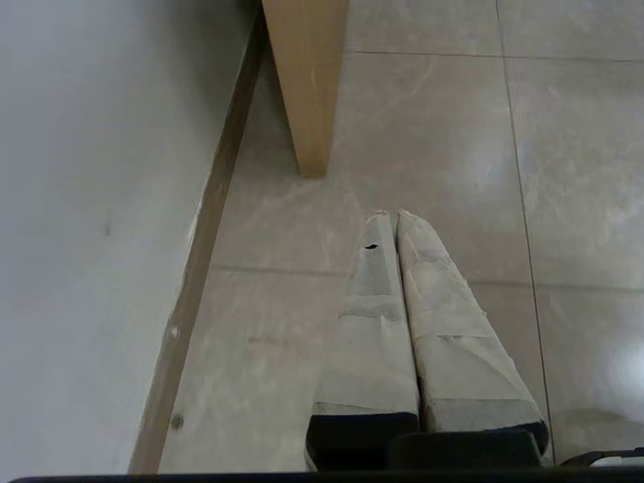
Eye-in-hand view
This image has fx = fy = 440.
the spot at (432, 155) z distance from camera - 92.5 cm
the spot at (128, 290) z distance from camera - 60.2 cm
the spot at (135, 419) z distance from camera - 62.9 cm
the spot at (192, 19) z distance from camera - 75.3 cm
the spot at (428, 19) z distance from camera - 114.9 cm
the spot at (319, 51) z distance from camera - 72.5 cm
